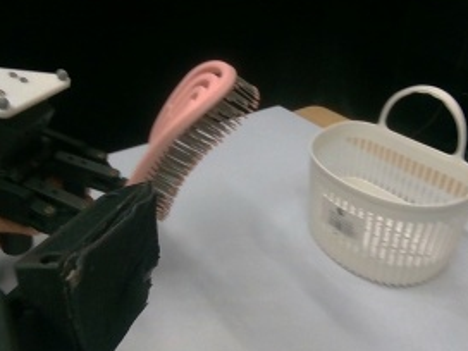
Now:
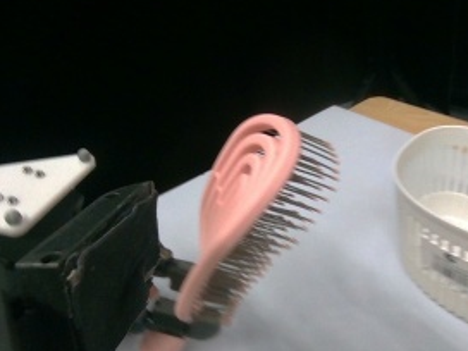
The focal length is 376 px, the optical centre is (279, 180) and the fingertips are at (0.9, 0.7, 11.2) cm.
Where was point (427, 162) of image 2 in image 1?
[340, 149]
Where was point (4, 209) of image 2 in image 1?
out of view
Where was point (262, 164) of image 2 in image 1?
[205, 92]
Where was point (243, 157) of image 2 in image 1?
[195, 88]
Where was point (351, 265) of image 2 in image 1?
[269, 226]
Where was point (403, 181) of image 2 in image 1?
[317, 155]
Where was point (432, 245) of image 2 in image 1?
[329, 202]
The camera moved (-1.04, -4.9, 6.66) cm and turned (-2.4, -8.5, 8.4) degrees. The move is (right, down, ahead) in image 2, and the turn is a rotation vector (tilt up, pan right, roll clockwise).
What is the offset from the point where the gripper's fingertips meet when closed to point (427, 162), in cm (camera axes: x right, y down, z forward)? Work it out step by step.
Same point in image 1: (340, 149)
Lens distortion: small
With the camera's turn undone = (340, 149) rotated by (2.4, 8.5, -8.4) degrees = (393, 119)
Shift in y = 119 - 162 = -43 px
Pixels from centre = 119 - 180 = -61 px
Depth = (focal length * move down - pixels from centre * move ahead) / shift = (376 * (-4.9) - (-61) * 6.66) / (-43) = (-1842.4 - (-406.26)) / (-43) = -1436.14 / (-43) = 33.4 cm
Right of the camera = (x - centre x) * depth / focal length = (427 - 279) * 33.4 / 376 = 13.1 cm
Down from the camera = (y - centre y) * depth / focal length = (162 - 180) * 33.4 / 376 = -1.6 cm
Offset = (right, down, depth) - fingertips = (13.1, -1.6, 33.4) - (0.9, 0.7, 11.2) = (12.2, -2.3, 22.2) cm
Between the fingers? no
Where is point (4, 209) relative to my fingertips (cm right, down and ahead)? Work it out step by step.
Same point in image 1: out of view, so can't triangulate
Depth by eye: about 17.8 cm
Right of the camera: about -13.2 cm
Down from the camera: about 1.4 cm
Offset = (right, down, depth) - fingertips = (-13.2, 1.4, 17.8) - (0.9, 0.7, 11.2) = (-14.1, 0.7, 6.6) cm
Between the fingers? no
